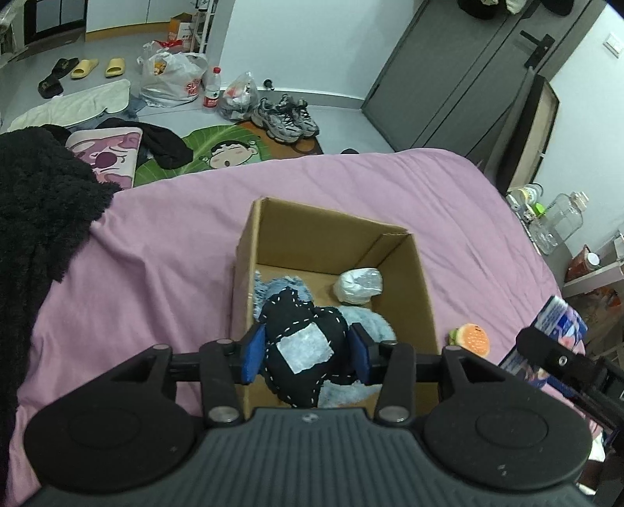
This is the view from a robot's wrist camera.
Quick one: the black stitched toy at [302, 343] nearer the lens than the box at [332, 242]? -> Yes
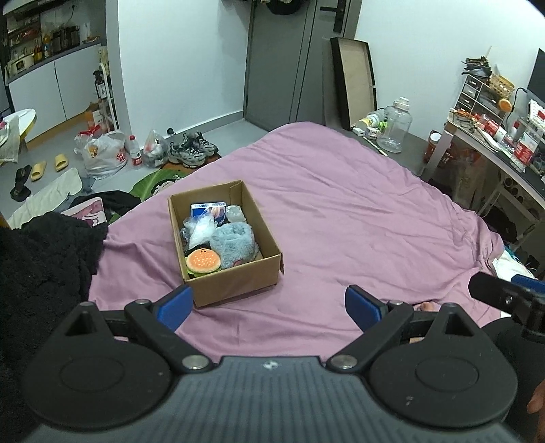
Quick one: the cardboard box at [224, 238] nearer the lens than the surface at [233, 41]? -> Yes
